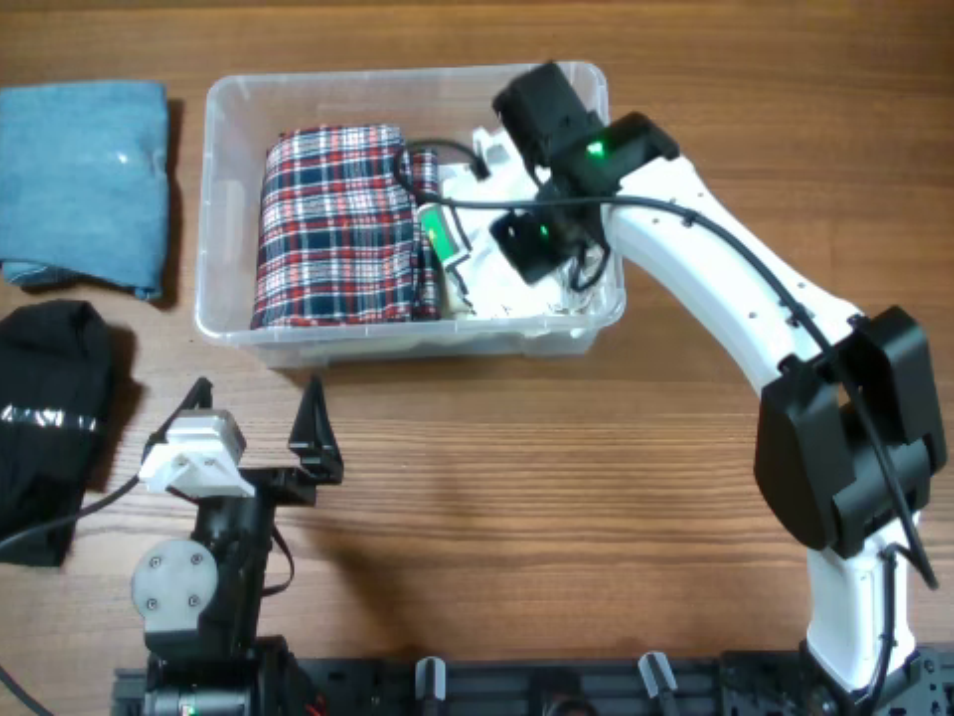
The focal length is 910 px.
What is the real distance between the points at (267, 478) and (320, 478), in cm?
6.0
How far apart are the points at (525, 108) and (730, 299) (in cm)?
23.6
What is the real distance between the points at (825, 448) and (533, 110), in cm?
32.0
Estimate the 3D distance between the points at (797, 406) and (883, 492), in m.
0.093
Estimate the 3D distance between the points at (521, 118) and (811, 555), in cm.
37.0
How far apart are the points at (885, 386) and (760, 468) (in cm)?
8.6
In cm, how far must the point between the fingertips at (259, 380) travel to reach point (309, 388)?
5.4
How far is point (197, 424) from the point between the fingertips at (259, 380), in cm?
6.4
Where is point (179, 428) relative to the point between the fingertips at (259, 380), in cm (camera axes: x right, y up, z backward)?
-5.5, -3.7, 3.0
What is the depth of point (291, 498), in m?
0.714
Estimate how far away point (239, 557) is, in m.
0.670
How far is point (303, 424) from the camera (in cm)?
69.9
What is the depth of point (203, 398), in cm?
75.7
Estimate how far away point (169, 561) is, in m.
0.594
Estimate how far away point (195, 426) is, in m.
0.757
